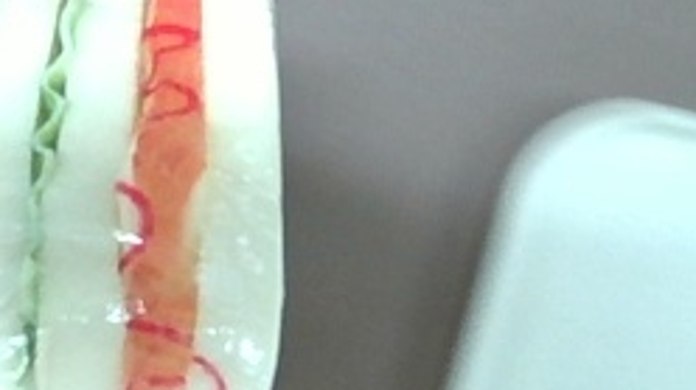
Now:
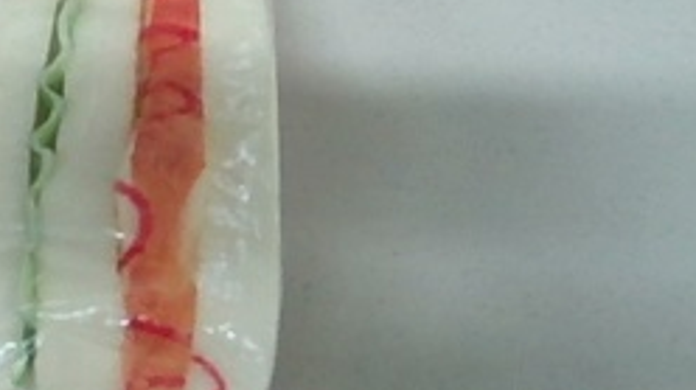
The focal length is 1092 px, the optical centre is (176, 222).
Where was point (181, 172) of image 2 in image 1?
moved
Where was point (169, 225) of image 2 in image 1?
moved
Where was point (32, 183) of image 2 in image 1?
moved
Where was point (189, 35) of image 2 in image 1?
moved
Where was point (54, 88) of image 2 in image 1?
moved
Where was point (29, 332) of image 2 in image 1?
moved
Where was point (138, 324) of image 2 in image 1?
moved
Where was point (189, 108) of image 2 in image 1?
moved
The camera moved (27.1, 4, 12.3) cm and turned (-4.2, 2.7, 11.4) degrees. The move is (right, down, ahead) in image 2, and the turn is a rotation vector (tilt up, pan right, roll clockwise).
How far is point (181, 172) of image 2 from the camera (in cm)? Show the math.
Match in image 1: it moved, so can't triangulate
Depth by eye ≈ 15.3 cm
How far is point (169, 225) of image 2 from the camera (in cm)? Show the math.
Match in image 1: it moved, so can't triangulate
Depth by eye ≈ 14.8 cm
